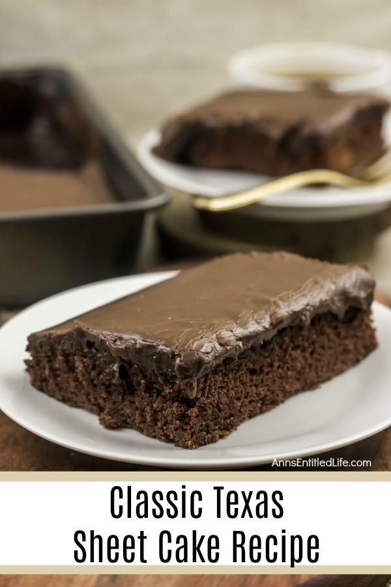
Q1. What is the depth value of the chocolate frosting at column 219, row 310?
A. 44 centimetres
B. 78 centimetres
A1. A

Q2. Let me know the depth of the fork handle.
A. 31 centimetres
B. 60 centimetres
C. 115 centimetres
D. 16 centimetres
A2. B

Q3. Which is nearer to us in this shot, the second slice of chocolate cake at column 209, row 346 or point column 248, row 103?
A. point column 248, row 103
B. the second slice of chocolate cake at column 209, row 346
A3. B

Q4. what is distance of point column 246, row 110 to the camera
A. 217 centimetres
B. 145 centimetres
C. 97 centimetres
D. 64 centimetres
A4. D

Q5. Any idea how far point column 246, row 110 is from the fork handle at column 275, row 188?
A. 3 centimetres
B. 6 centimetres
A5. B

